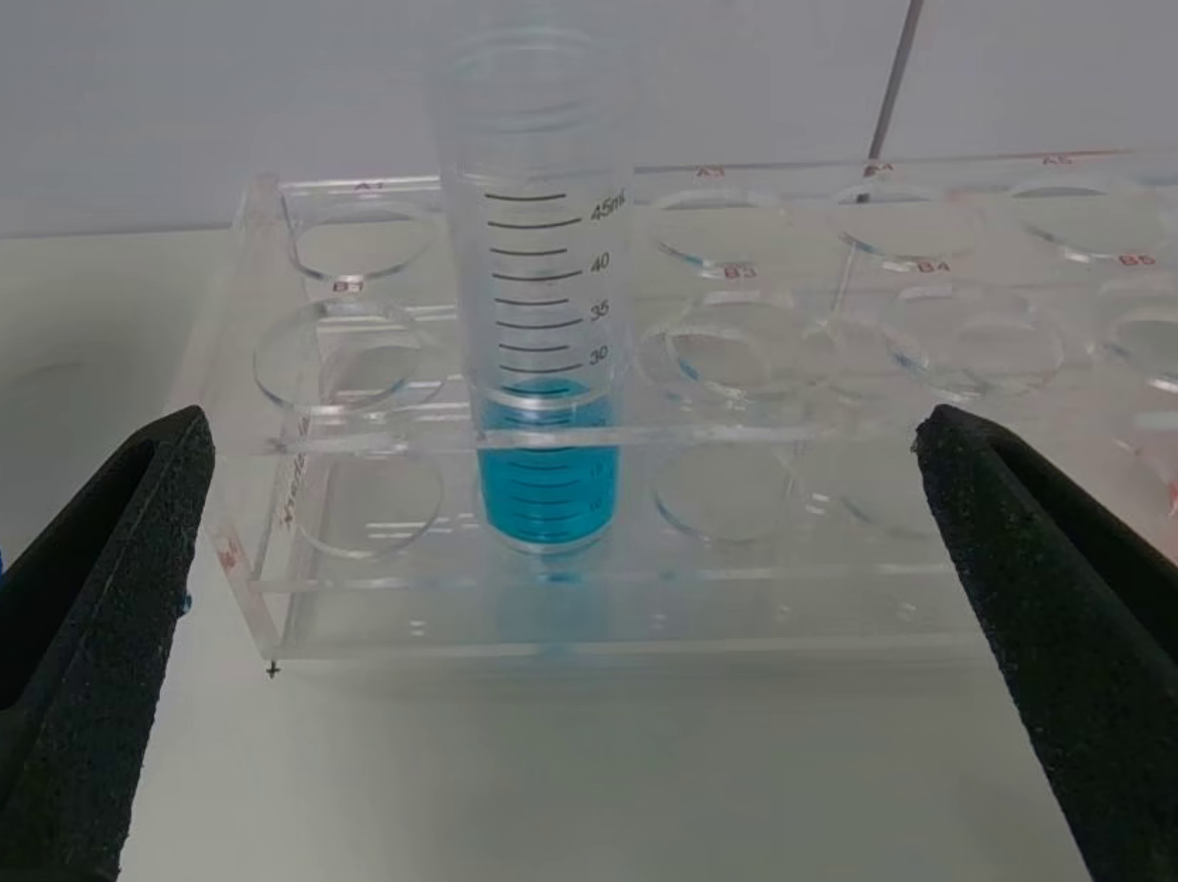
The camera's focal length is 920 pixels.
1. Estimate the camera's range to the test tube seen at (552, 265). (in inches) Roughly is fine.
5 inches.
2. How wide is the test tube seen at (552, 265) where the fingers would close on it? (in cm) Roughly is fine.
3 centimetres.
